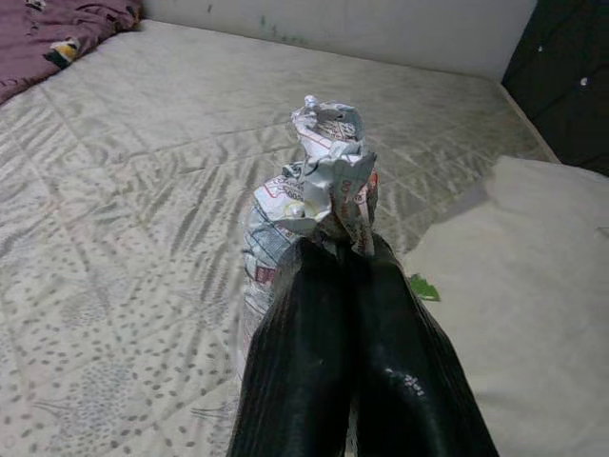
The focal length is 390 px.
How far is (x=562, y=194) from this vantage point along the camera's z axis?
52.2 cm

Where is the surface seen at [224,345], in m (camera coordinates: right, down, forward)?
(-0.093, 0.138, 0.455)

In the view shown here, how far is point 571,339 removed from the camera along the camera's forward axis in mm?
342

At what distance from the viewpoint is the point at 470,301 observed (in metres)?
0.374

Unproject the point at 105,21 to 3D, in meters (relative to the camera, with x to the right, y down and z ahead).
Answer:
(-0.567, -0.589, 1.106)

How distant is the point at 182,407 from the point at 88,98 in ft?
2.415

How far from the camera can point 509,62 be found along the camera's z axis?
1235mm

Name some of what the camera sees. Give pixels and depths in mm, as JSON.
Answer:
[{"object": "crumpled silver wrapper", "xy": [320, 190], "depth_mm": 74}]

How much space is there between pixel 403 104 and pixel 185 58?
61.8 centimetres

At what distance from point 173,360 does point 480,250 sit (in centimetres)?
36.4

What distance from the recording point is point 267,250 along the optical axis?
0.109 m

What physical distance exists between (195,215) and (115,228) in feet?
0.381

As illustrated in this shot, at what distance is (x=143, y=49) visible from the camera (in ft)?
3.574

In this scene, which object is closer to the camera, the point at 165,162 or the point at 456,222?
the point at 456,222

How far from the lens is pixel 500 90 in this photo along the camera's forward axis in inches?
47.83

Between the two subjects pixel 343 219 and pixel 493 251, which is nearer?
pixel 343 219

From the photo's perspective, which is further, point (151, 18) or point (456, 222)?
point (151, 18)

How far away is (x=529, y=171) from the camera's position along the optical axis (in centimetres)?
61.0
